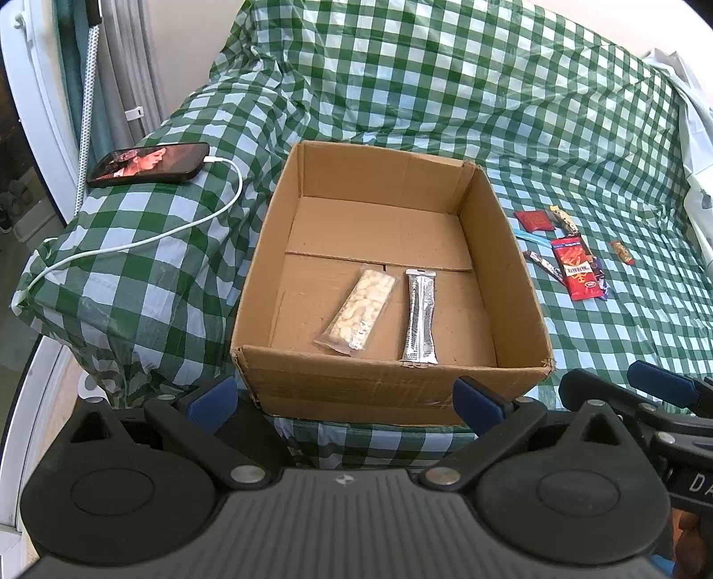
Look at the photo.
[request] Which is closer: the surface at column 158, row 346, the surface at column 580, row 233?
[reply] the surface at column 158, row 346
[request] What's the camera's distance to the surface at column 599, row 180, in inches? Roughly is fine.
[reply] 26 inches
[request] Give the depth of the surface at column 223, row 254 relative to the camera. Answer in inches. Roughly is fine.
[reply] 16 inches
[request] Estimate the real-world distance between the surface at column 223, row 254 and the surface at column 599, row 180. Answer in inches. Roughly is fine.
[reply] 36 inches
